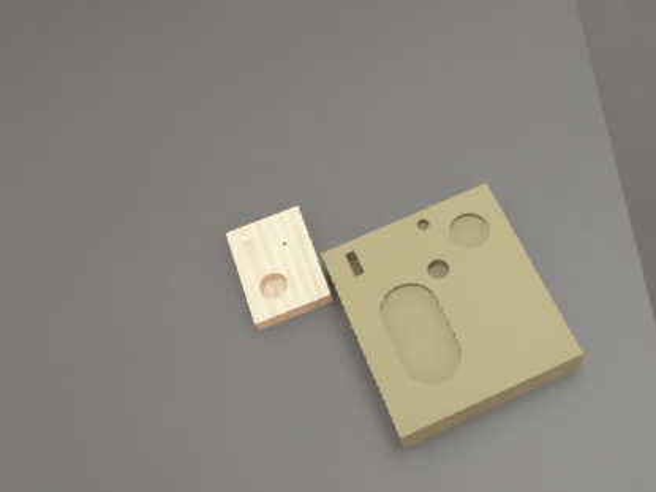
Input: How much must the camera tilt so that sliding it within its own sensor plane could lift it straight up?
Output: 62 degrees
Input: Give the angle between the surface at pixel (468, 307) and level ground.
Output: 0 degrees
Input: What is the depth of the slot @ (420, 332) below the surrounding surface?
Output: 6 millimeters
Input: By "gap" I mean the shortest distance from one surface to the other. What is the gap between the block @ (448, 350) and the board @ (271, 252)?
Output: 4 millimeters
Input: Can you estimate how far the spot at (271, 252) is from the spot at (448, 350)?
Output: 169 millimeters
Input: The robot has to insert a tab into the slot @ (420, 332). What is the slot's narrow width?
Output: 45 millimeters
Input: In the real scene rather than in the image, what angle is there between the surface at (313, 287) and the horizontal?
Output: 0 degrees
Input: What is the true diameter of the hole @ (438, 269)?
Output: 17 millimeters
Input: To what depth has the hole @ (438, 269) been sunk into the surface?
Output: 11 millimeters
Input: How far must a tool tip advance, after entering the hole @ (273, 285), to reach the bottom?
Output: 12 millimeters
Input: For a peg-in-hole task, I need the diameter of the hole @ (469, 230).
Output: 32 millimeters
